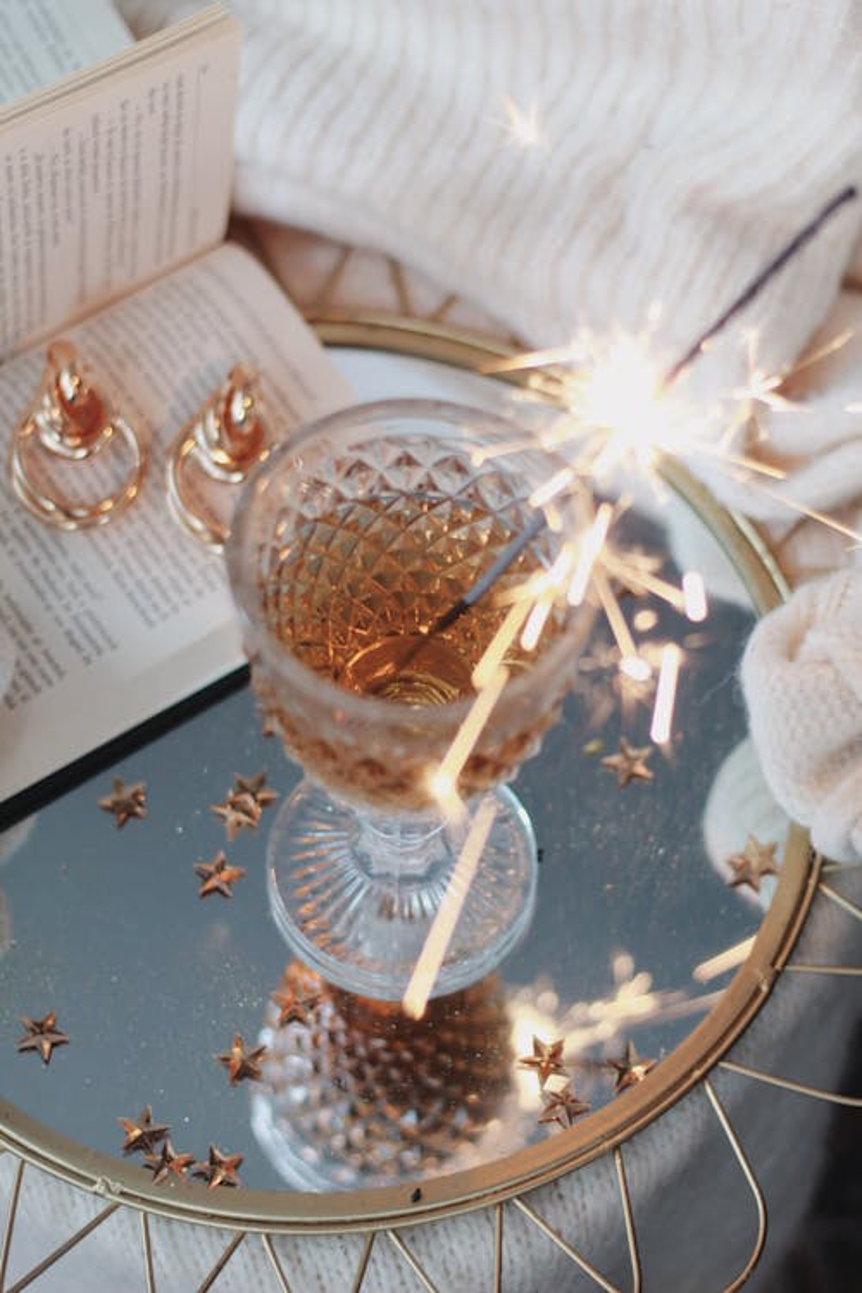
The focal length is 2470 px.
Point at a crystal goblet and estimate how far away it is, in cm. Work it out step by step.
Position in the image: (399, 680)
Edge pixels: (399, 400), (399, 995)
Span in pixels = 995 - 400 = 595 px
Actual span ≈ 14.3 cm
Distance = focal length * actual span / span in pixels = 2470 * 14.3 / 595 = 59.4 cm
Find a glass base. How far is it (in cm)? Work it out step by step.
Position in the image: (395, 892)
Edge pixels: (271, 881), (533, 902)
Span in pixels = sqrt((533 - 271)^2 + (902 - 881)^2) = 263 px
Actual span ≈ 6.7 cm
Distance = focal length * actual span / span in pixels = 2470 * 6.7 / 263 = 62.9 cm
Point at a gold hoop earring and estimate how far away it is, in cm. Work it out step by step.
Position in the image: (71, 442)
Edge pixels: (62, 340), (78, 528)
Span in pixels = sqrt((78 - 62)^2 + (528 - 340)^2) = 189 px
Actual span ≈ 5.0 cm
Distance = focal length * actual span / span in pixels = 2470 * 5.0 / 189 = 65.3 cm
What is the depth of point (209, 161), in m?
0.678
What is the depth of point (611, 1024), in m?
0.618
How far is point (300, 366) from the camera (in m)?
0.685
